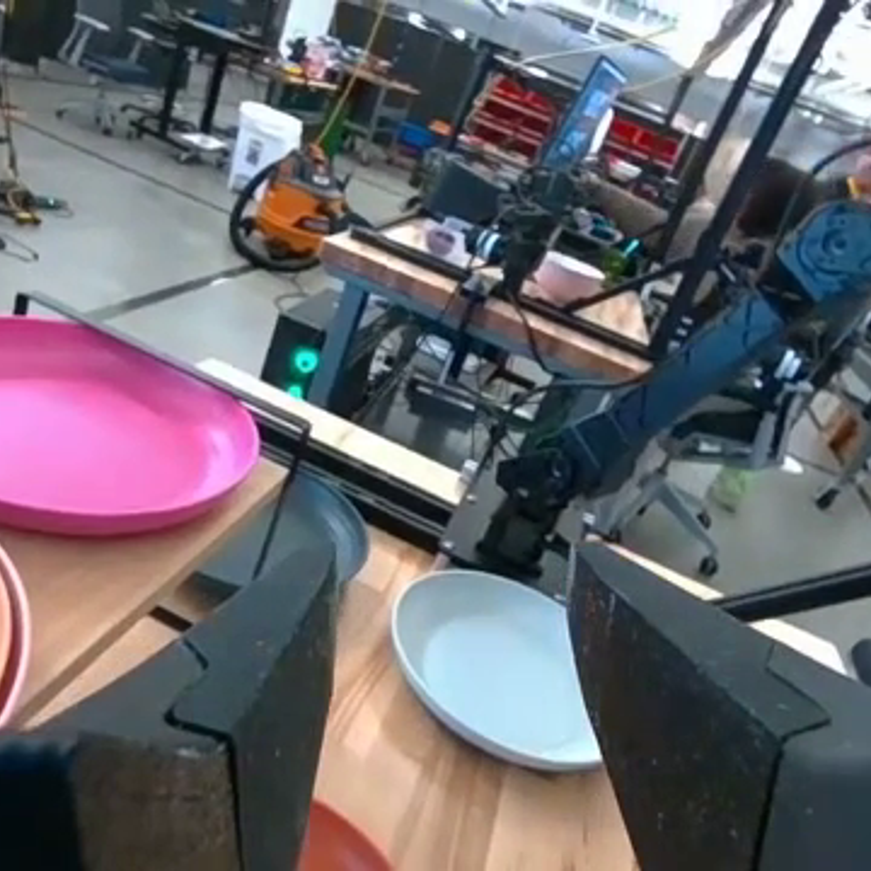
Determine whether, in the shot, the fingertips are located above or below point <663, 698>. Above
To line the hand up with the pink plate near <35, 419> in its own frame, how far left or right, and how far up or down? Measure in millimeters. Left: 198 mm / down: 73 mm
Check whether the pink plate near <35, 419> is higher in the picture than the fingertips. Yes
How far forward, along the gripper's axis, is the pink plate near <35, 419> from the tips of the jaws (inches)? 11 in
